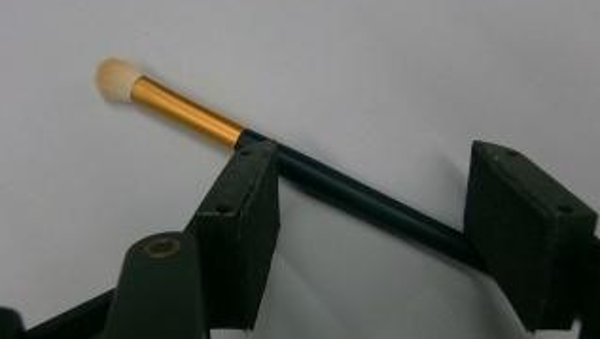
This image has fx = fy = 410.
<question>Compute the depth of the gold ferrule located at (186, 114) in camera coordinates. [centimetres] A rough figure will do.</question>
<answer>12 centimetres</answer>
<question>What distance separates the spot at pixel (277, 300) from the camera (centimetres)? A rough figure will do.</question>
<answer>10 centimetres</answer>
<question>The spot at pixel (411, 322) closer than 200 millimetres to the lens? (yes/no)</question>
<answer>Yes</answer>
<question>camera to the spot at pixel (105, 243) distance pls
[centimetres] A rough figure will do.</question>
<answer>11 centimetres</answer>
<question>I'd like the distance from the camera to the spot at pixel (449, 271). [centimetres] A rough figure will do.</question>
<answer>10 centimetres</answer>
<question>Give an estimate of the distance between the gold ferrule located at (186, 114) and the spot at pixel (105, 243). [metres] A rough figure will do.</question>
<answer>0.04 metres</answer>
